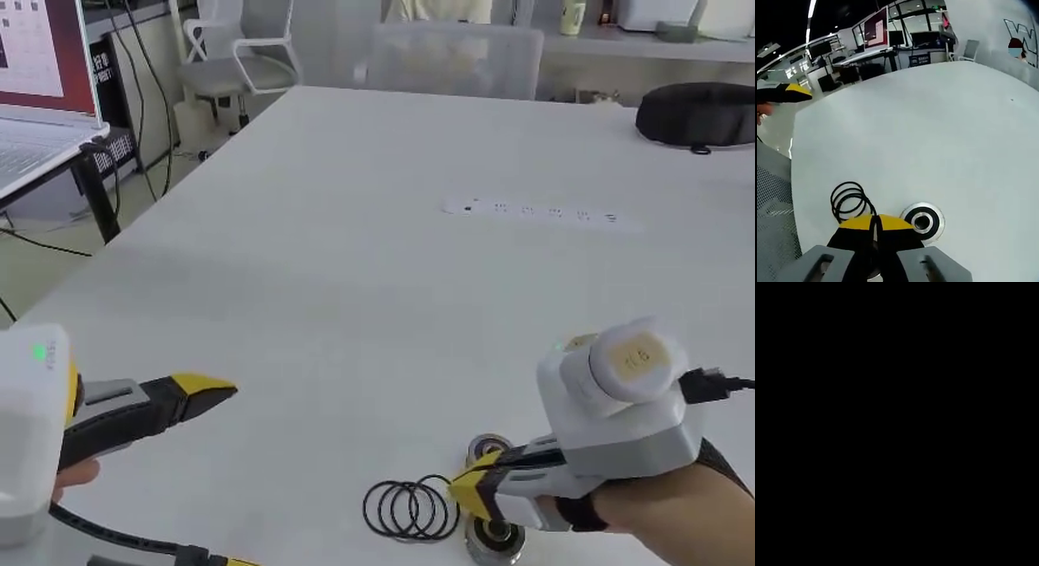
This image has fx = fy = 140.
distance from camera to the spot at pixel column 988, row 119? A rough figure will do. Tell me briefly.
Roughly 234 mm.

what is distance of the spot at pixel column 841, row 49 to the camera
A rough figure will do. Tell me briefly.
Roughly 2945 mm.

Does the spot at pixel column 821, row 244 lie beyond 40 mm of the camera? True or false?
true

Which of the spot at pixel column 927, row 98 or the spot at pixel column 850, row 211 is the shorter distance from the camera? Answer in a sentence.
Pretty sure it's the spot at pixel column 850, row 211.

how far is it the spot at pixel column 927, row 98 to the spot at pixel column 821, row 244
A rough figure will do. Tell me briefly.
Approximately 347 mm.

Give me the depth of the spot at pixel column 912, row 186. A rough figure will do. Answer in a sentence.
The depth is 150 mm.

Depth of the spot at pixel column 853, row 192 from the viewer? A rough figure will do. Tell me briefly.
Roughly 148 mm.

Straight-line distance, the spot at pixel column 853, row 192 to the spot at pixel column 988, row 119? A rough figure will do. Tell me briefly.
Around 279 mm.

